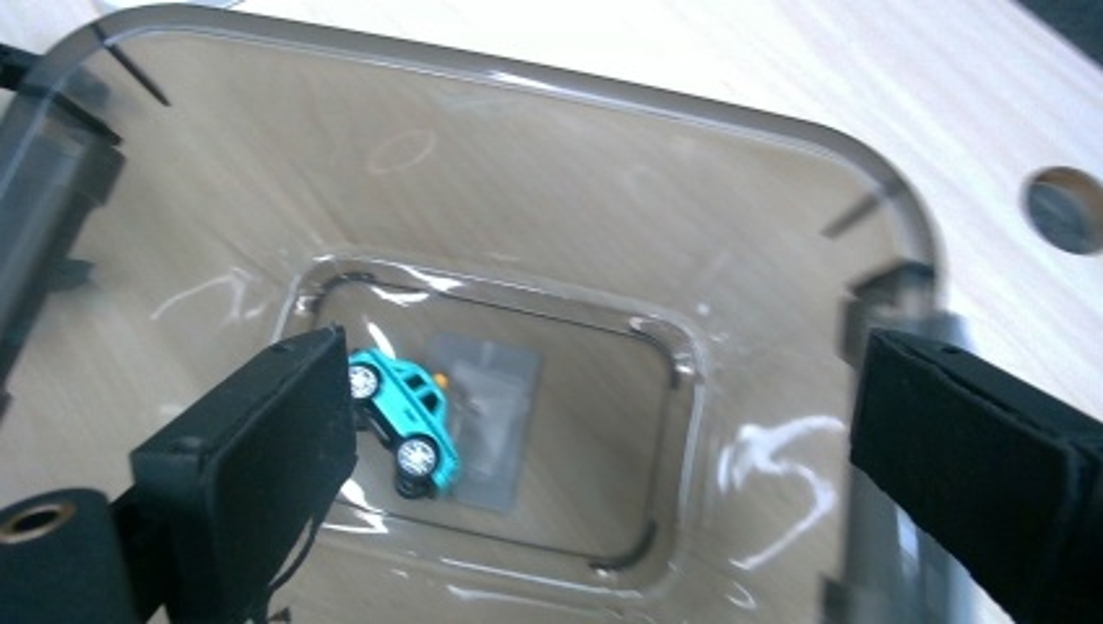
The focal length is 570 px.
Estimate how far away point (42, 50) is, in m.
0.30
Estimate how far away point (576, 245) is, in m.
0.23
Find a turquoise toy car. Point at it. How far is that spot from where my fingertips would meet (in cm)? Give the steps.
Where the fingertips would meet: pixel (595, 344), depth ~ 11.2 cm
Turquoise toy car: pixel (404, 419), depth ~ 21.2 cm
Forward = object depth - fingertip depth = 21.2 - 11.2 = 10.0 cm
Right of the fingertips ~ -6.4 cm
Down from the fingertips ~ 3.4 cm
Total distance = sqrt(forward**2 + right**2 + down**2) = sqrt(10.0**2 + (-6.4)**2 + 3.4**2) = 12.3 cm
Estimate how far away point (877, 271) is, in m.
0.15
